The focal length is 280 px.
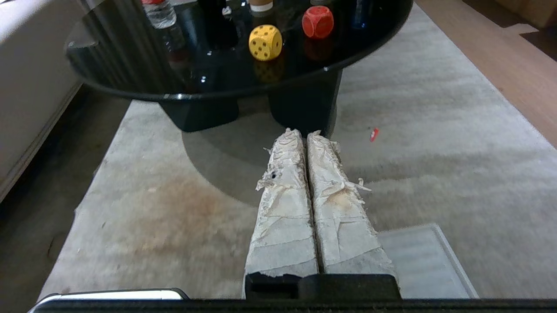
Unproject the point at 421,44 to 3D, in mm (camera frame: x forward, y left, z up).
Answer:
(1332, -689, 548)

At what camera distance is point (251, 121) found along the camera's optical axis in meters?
1.107

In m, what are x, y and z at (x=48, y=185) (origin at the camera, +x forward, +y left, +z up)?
(1.006, 0.828, -0.098)

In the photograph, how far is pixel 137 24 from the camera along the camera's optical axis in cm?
76.1

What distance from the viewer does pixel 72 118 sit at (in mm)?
1248

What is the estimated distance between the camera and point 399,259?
2.272 feet

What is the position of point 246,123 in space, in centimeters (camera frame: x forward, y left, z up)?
(110.3, 12.6, 13.9)

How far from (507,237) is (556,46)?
1069mm

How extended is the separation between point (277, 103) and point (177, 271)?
0.615 metres

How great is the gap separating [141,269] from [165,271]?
0.070 metres

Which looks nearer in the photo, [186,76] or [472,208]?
[186,76]

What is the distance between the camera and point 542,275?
2.098 ft

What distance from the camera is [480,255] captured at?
68.1 centimetres

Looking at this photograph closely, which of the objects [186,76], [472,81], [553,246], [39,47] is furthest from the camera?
[472,81]

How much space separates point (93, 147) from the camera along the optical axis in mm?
1117

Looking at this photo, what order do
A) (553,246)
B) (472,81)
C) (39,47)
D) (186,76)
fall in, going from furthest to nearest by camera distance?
(472,81) → (39,47) → (553,246) → (186,76)

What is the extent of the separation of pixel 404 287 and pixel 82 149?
4.000 feet

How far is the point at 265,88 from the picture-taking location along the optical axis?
508 mm

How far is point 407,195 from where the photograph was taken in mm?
813

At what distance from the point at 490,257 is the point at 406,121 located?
0.503 m

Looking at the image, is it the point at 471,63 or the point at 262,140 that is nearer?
the point at 262,140

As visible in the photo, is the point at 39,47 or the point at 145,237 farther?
the point at 39,47

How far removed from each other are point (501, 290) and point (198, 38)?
91.2cm
